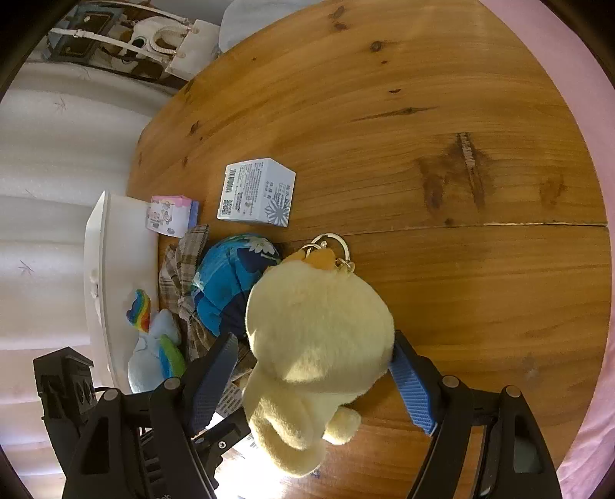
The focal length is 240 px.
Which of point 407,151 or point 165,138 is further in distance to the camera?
point 165,138

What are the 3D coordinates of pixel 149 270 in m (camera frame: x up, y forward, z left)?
(-0.011, 0.249, 0.206)

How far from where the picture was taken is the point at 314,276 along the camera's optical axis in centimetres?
10.0

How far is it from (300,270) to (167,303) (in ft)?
0.65

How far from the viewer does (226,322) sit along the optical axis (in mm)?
147

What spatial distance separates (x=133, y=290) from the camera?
227 millimetres

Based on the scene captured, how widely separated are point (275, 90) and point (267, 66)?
0.05 m

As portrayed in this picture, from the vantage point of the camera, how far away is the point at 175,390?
63 mm

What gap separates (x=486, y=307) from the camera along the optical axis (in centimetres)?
9.9

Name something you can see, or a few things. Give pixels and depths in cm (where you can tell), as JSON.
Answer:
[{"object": "round wooden table", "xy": [442, 115], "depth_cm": 10.9}, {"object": "key ring", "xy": [330, 245]}, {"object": "yellow plush", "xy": [318, 345], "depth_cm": 8.8}]

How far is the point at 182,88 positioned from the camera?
294 mm

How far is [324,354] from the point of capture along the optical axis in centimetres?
8.7

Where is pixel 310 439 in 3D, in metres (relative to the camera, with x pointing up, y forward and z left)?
(-0.082, 0.087, 0.000)

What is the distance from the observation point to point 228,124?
205 millimetres

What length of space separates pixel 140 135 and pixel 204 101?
1.042 ft

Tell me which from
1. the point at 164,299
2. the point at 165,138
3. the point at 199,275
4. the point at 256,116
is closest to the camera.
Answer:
the point at 199,275

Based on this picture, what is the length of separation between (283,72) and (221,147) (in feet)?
0.33

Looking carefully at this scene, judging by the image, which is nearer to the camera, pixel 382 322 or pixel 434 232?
pixel 382 322
